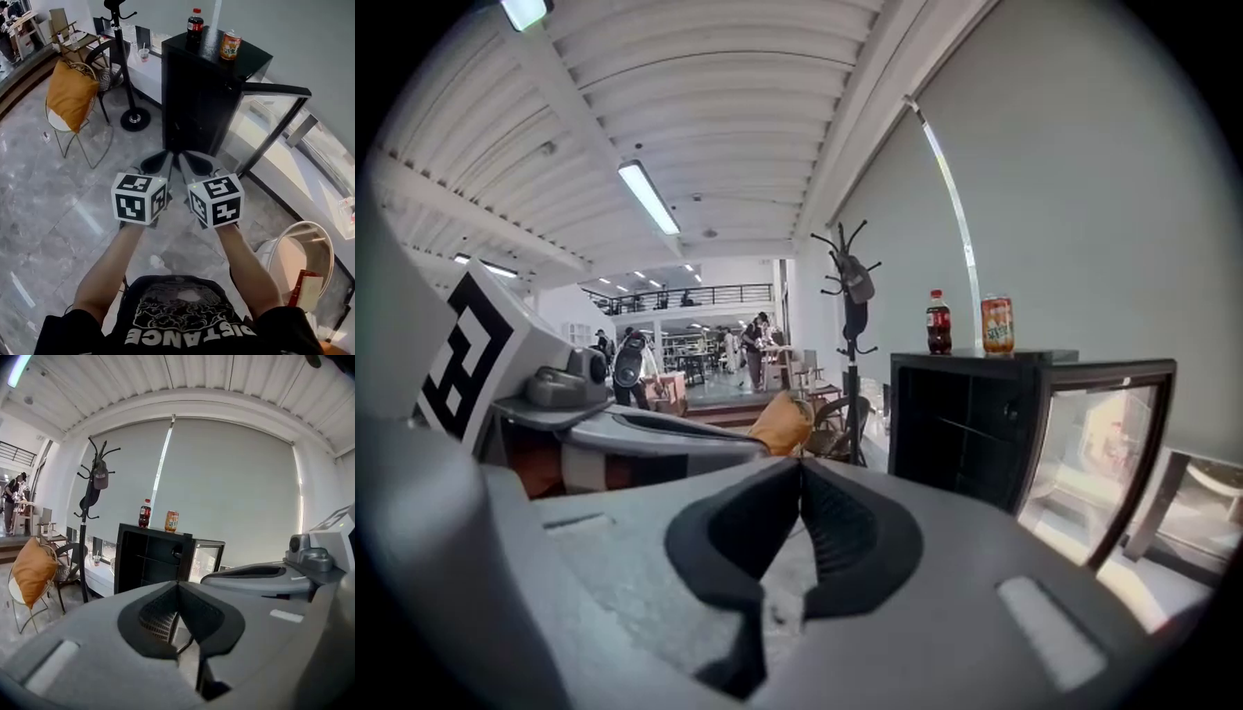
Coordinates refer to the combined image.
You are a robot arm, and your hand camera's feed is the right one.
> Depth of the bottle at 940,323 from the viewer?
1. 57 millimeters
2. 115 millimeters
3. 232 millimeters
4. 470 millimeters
4
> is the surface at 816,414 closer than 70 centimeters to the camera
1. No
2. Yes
1
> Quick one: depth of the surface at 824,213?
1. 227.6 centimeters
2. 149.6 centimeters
1
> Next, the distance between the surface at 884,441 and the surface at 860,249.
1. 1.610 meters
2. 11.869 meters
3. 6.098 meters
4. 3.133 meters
1
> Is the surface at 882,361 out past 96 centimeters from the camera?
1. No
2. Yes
2
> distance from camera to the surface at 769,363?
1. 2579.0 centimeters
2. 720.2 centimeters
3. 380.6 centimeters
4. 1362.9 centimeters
3
